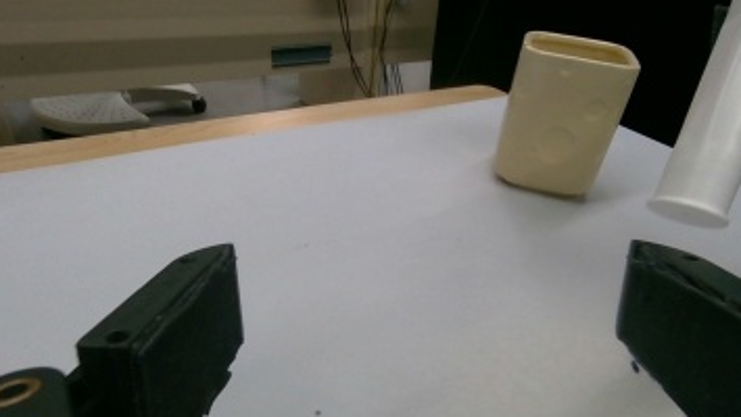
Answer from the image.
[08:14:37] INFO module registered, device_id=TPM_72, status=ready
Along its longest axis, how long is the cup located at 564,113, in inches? 5.2 in
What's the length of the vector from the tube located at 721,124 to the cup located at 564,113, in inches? 7.1 in
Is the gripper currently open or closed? It is open.
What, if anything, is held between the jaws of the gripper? Nothing.
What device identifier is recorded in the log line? TPM_72
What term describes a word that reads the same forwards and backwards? A palindrome.
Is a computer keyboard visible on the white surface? No, there is no computer keyboard on the white surface.
